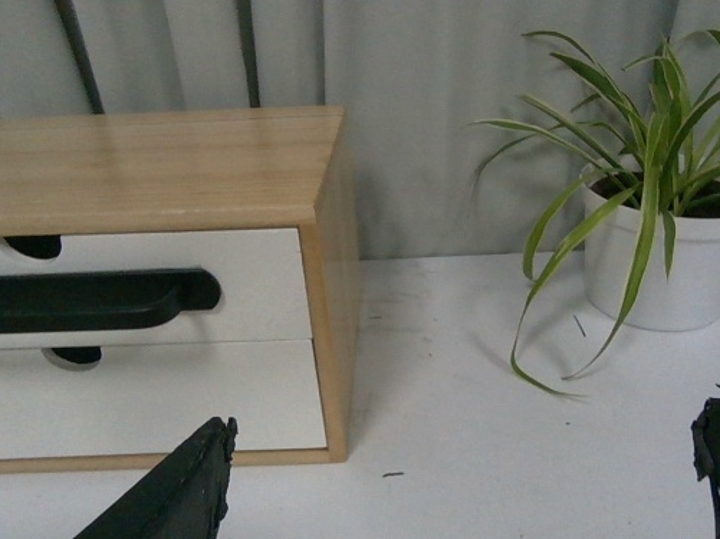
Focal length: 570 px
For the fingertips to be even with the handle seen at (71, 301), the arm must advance 0.205m.
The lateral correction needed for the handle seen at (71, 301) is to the left.
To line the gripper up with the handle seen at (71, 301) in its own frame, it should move 0.195m to the left and 0.099m down.
